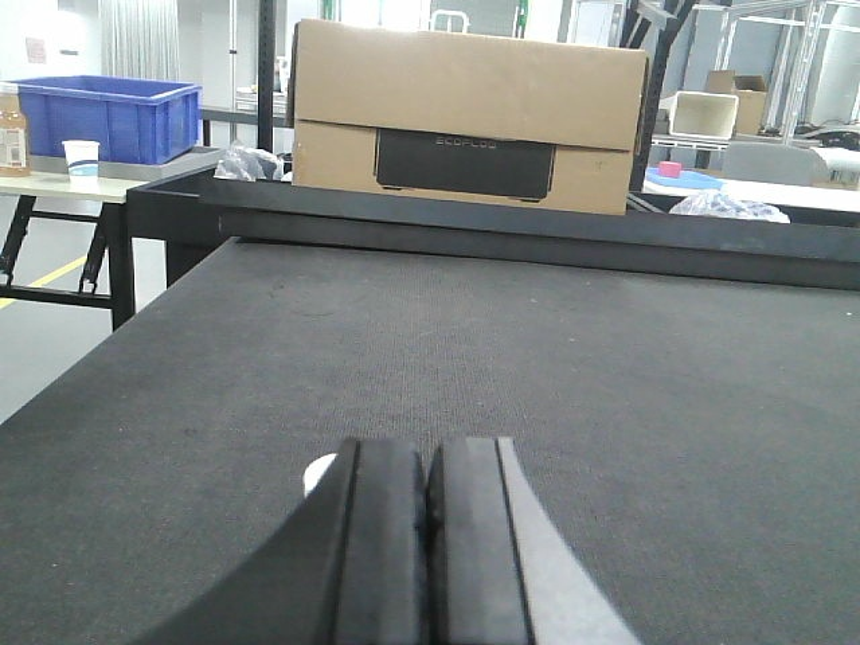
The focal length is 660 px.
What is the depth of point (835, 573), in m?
0.35
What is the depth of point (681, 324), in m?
0.72
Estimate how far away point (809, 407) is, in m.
0.55
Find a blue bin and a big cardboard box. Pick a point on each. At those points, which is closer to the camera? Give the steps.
Blue bin: pixel (114, 113), depth: about 144.0 cm
Big cardboard box: pixel (464, 113), depth: about 88.4 cm
Comparison: 88.4 < 144.0
Answer: big cardboard box
